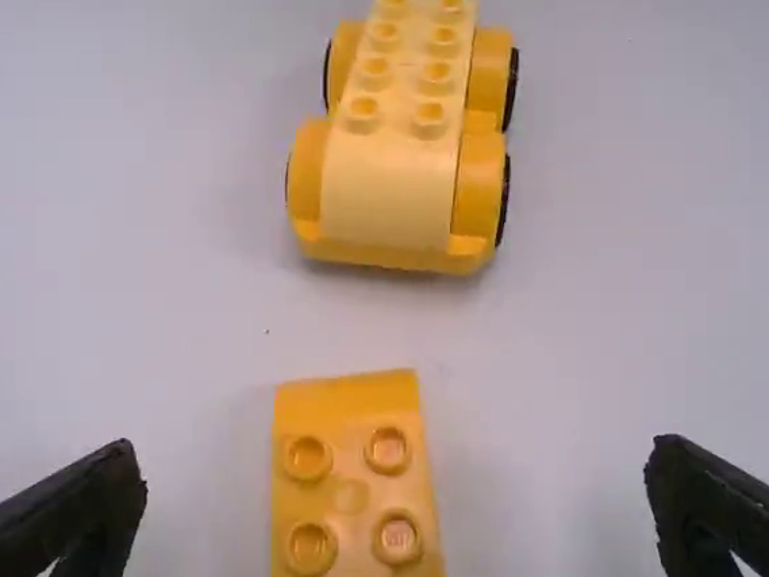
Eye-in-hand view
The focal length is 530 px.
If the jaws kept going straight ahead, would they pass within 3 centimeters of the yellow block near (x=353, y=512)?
Yes
